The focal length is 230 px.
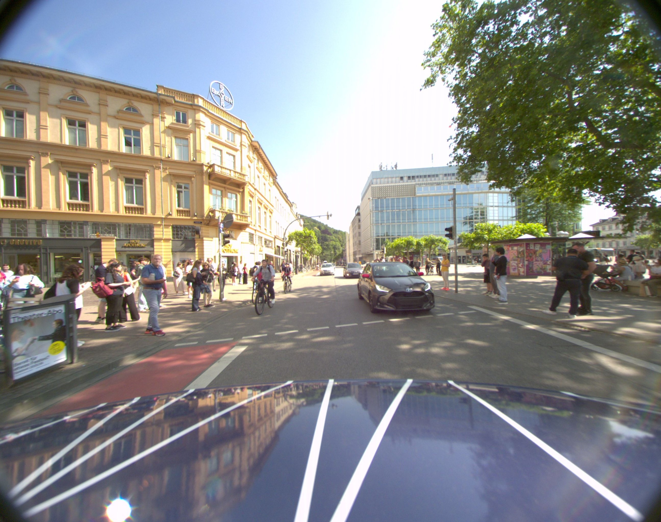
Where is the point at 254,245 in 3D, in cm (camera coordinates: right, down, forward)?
(-916, -213, 2765)

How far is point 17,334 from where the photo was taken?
2.92 metres

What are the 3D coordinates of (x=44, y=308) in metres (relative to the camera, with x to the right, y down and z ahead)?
(-4.88, 0.77, 3.94)

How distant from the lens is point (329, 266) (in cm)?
2882

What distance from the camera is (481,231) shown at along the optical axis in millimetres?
22325

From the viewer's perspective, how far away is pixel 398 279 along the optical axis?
23.1ft

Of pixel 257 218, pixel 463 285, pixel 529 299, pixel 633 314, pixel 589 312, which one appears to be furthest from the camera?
pixel 257 218

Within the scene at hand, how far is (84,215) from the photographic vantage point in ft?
58.8

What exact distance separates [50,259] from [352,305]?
925 inches

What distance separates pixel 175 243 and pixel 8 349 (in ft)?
66.5

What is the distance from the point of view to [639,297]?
8.17 m

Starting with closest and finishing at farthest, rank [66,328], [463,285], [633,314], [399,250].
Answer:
1. [66,328]
2. [633,314]
3. [463,285]
4. [399,250]

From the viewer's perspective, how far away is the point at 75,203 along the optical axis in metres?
17.7

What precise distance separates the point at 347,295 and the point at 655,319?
915 centimetres

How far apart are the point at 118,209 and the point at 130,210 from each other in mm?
789

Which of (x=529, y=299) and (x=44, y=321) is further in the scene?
(x=529, y=299)

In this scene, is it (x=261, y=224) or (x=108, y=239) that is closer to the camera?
(x=108, y=239)

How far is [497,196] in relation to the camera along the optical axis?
2791 inches

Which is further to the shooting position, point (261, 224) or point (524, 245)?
point (261, 224)

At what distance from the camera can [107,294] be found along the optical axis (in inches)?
211

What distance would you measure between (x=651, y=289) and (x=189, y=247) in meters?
27.1

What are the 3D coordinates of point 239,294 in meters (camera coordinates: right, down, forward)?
(-5.09, 1.71, 12.73)

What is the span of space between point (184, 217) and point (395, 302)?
21303mm
